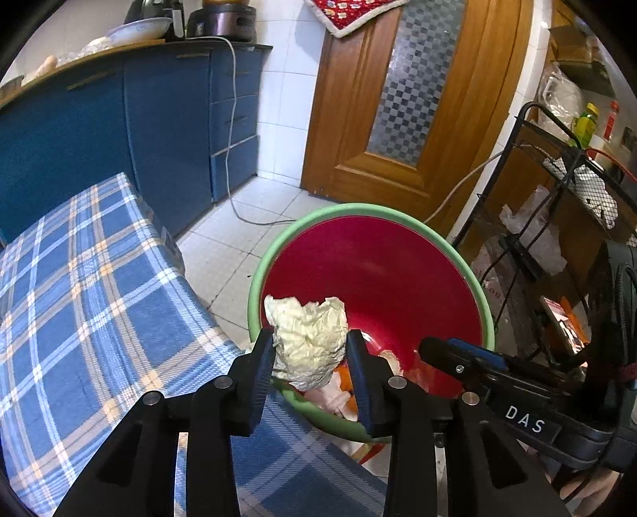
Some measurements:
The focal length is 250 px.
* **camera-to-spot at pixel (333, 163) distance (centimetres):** 112
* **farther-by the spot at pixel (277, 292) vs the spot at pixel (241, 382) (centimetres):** 19
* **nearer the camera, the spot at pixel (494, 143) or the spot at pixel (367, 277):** spot at pixel (367, 277)
